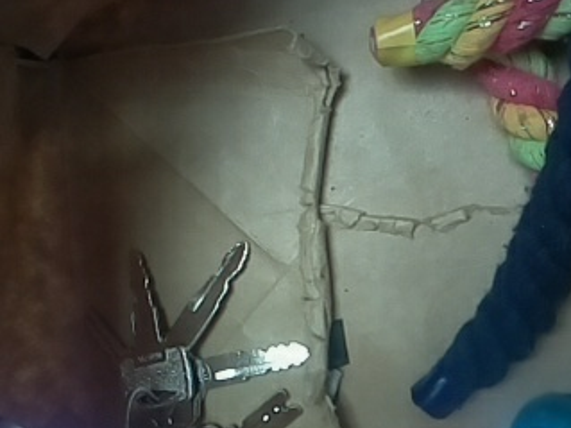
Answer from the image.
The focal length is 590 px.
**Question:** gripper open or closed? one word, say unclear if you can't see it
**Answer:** Unclear

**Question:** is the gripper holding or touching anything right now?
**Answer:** I can't make out a gripper in this view, so I can't tell whether it's holding anything.

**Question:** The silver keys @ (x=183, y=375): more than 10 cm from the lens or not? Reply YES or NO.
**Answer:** YES

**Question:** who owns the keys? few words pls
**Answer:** Can't tell from the photo.

